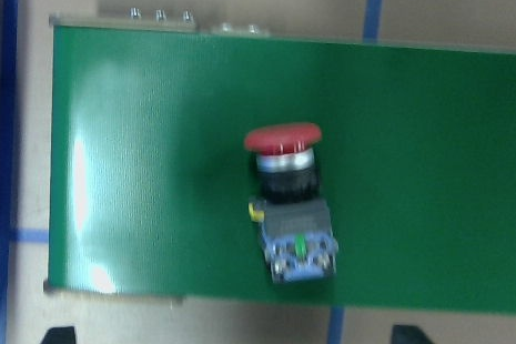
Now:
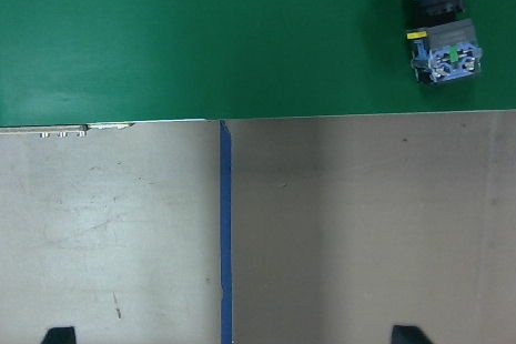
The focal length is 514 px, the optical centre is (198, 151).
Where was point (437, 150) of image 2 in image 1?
out of view
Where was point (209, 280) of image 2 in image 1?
out of view
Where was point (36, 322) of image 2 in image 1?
out of view
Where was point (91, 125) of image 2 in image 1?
[185, 298]
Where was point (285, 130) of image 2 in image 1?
hidden
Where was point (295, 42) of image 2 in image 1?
[466, 220]
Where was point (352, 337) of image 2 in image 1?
out of view
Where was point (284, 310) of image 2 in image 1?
out of view
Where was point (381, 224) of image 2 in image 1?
out of view
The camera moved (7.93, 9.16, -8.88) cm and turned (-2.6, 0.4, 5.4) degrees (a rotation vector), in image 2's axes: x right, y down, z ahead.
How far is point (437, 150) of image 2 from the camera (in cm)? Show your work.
Match in image 1: out of view, so can't triangulate
Depth by eye ≈ 46.2 cm
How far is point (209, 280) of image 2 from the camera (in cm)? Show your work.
Match in image 1: out of view, so can't triangulate
Depth by eye ≈ 48.1 cm
